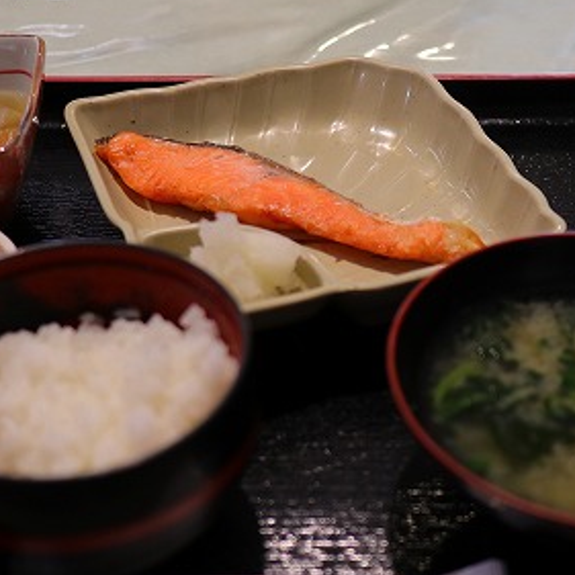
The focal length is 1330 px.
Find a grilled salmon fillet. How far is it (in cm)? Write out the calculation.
Pixel: (271, 197)
Opposite edges: (95, 148), (479, 246)
Apparent size = sqrt((479 - 95)**2 + (246 - 148)**2) = 396 px
True size ~ 14.1 cm
Distance from the camera = focal length * true size / apparent size = 1330 * 14.1 / 396 = 47.4 cm
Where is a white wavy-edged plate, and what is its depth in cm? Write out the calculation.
Pixel: (334, 150)
Opposite edges: (68, 125), (543, 195)
Apparent size = sqrt((543 - 68)**2 + (195 - 125)**2) = 480 px
True size ~ 18.1 cm
Distance from the camera = focal length * true size / apparent size = 1330 * 18.1 / 480 = 50.2 cm
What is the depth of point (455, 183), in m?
0.49
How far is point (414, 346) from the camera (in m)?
0.37
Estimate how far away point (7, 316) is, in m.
0.37
